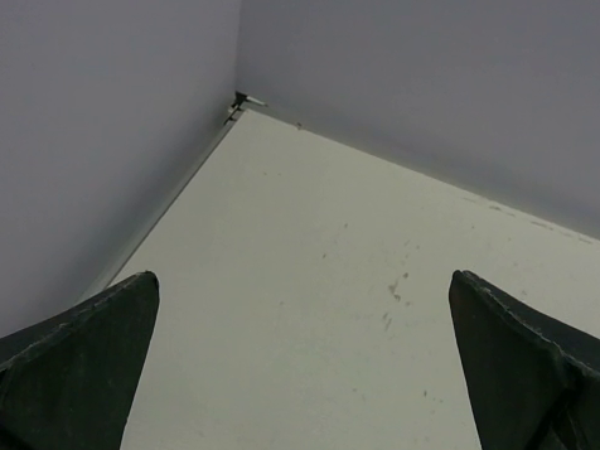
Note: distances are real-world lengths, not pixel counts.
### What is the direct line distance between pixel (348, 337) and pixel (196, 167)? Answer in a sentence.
My estimate is 31.9 cm.

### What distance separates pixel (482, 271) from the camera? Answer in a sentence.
That's 64.6 cm.

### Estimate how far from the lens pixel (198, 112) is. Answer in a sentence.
It's about 71.4 cm away.

